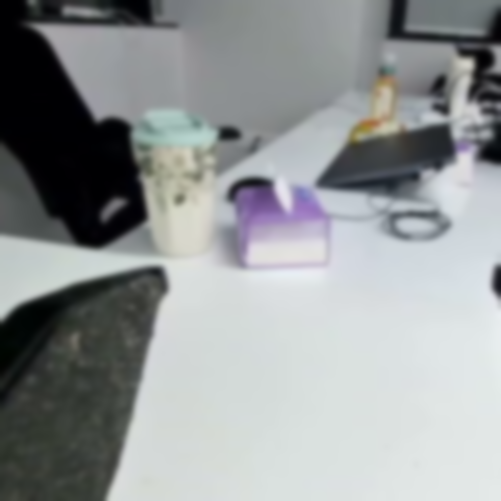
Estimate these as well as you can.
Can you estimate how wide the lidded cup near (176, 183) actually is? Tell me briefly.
Approximately 7.2 cm.
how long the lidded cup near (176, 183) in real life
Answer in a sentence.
I'd guess 15.9 cm.
